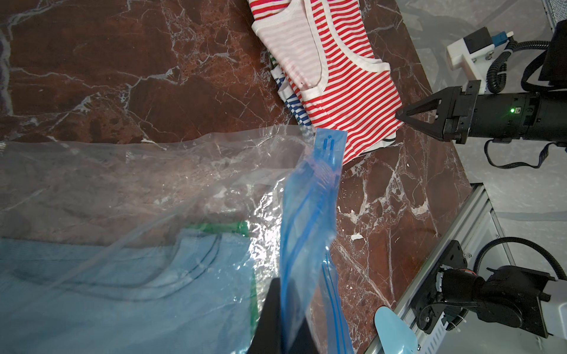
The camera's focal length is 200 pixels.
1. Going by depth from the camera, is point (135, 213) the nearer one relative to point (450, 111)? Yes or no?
yes
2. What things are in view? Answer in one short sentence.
There are folded striped clothes, a clear plastic bag, a light blue garment, a robot gripper, some cables and a brown veined tabletop.
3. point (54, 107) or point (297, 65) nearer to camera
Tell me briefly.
The closer one is point (54, 107).
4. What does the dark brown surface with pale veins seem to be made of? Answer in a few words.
Marble or marble-look material
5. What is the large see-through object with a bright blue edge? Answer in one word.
Bag
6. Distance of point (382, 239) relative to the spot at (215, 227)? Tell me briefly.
Roughly 0.306 meters.
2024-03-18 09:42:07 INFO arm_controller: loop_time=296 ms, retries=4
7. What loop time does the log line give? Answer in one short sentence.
The loop time is 296 ms.
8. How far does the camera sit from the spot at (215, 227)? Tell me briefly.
Roughly 0.233 meters from the viewpoint.
